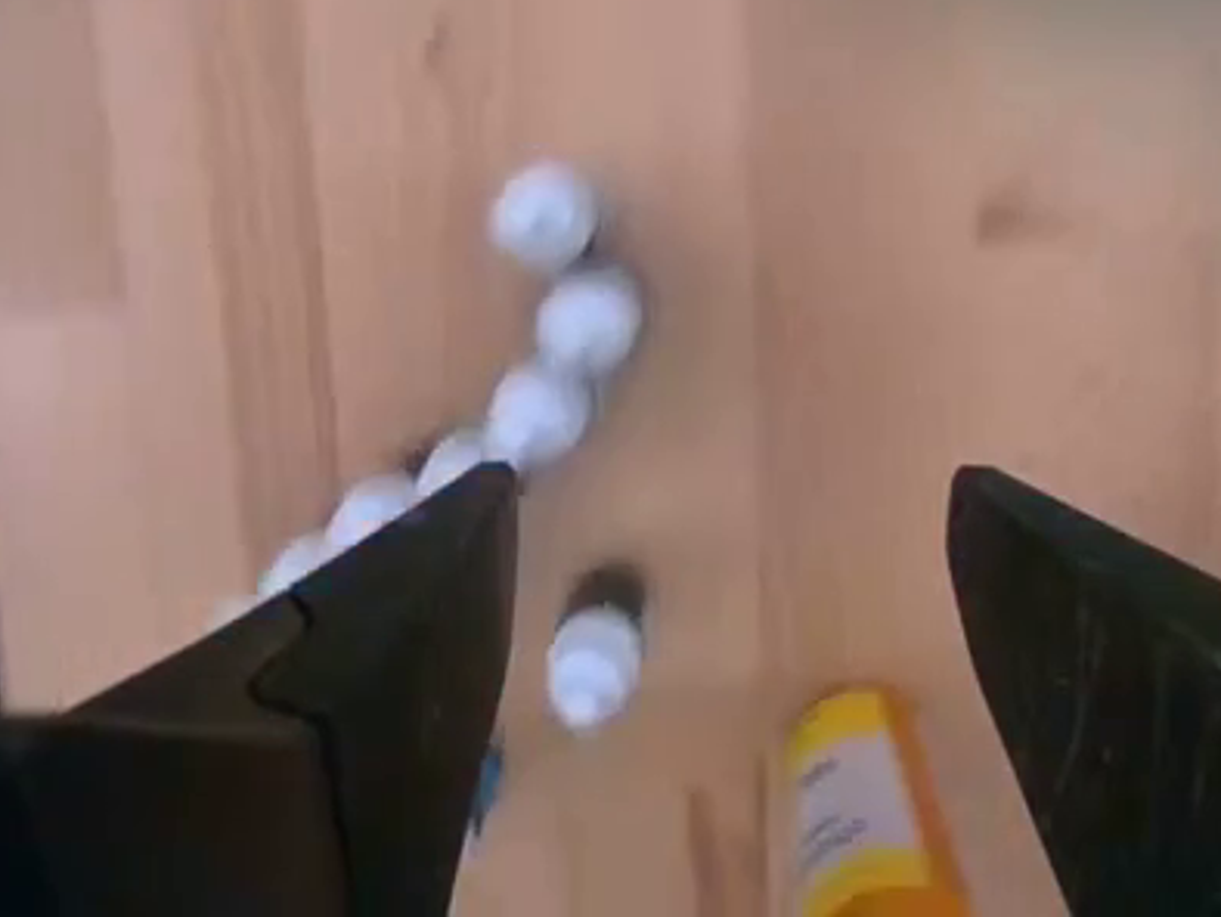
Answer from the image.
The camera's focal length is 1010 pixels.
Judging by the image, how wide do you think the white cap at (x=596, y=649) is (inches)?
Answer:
0.7in
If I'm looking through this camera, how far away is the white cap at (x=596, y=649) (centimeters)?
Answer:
18.9cm
